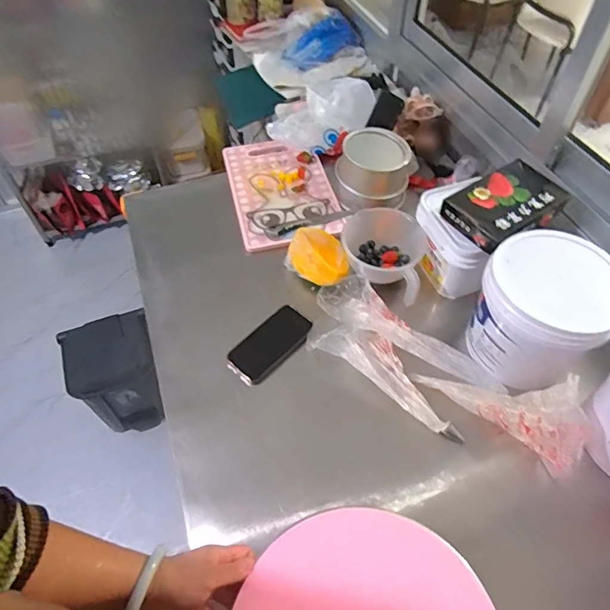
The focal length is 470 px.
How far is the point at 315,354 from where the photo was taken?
819 millimetres

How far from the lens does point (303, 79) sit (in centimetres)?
136.1

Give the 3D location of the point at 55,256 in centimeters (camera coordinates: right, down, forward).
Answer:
(-104.6, -20.2, 198.6)

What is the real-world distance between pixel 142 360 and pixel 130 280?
2.038ft

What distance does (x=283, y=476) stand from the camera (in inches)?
30.00

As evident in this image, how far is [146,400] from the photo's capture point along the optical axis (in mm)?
1404

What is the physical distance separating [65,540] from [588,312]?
0.710 m

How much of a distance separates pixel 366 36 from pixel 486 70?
1.376 meters

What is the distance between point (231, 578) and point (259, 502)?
0.232 m

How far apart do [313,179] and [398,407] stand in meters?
0.571

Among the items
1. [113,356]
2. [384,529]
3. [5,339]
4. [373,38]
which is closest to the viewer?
[384,529]

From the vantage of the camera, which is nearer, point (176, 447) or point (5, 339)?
point (176, 447)

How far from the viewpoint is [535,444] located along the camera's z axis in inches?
28.37

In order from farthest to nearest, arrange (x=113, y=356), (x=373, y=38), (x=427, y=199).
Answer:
(x=373, y=38)
(x=113, y=356)
(x=427, y=199)

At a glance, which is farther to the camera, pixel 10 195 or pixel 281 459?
pixel 10 195

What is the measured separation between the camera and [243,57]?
1.652 metres

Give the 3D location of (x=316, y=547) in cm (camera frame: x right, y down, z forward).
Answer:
(1.3, 27.8, 54.3)

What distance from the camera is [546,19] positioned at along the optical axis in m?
2.267

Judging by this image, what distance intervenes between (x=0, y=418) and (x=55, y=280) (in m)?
0.563

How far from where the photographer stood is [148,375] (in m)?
1.286

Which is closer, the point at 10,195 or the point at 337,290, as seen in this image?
the point at 337,290

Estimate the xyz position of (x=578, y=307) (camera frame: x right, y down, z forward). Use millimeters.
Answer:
(393, 4, 680)

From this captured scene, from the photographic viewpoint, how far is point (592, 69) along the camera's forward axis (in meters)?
0.768
